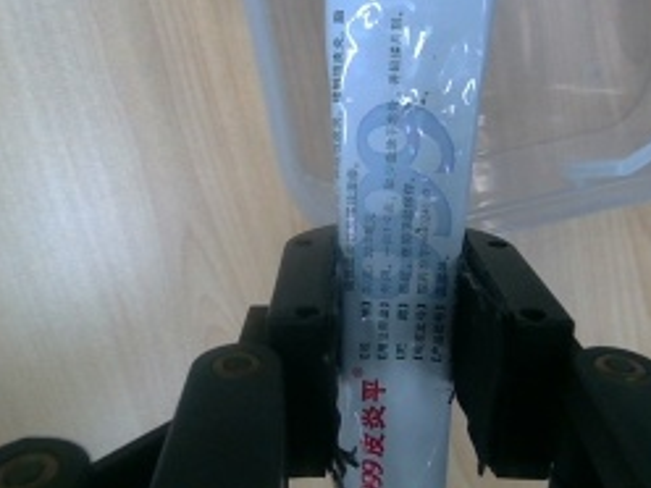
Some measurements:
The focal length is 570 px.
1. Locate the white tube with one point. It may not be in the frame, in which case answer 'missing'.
400,240
